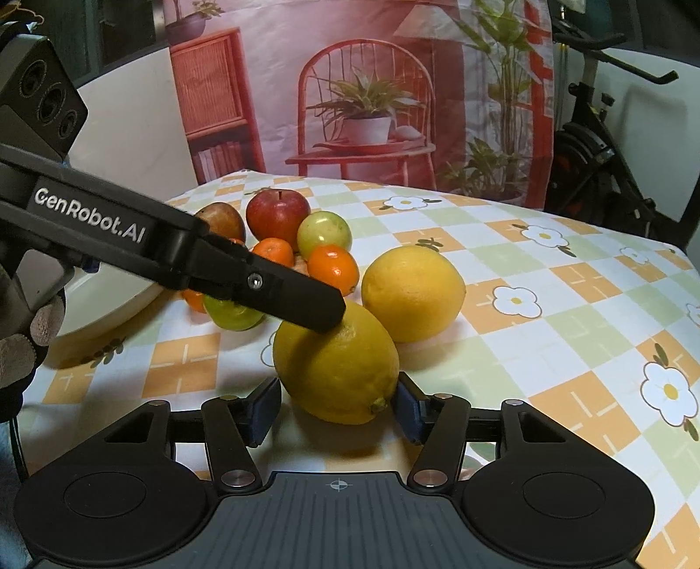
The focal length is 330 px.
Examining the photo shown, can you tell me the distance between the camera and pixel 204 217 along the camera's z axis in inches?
11.53

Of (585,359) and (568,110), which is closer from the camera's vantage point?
(585,359)

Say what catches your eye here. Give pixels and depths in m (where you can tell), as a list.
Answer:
- pink backdrop [350,88]: 0.817 m
- cream plate [110,302]

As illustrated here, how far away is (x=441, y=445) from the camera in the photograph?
0.241 feet

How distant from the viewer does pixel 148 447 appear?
0.212 feet

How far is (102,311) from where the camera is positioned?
280 millimetres

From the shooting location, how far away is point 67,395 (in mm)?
194

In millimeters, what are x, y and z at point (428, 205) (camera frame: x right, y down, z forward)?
(125, -134, 409)

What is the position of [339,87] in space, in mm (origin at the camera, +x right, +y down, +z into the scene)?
(14, -647, 812)

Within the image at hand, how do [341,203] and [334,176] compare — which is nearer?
[341,203]

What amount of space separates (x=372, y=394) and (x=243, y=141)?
0.952m

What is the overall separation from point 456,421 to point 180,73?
1.058 metres

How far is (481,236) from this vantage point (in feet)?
1.062

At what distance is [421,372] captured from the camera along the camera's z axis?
0.618ft

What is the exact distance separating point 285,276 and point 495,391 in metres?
0.135

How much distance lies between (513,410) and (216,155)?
1.015 metres

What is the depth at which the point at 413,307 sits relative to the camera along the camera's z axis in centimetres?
17.4

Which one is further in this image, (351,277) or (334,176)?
(334,176)
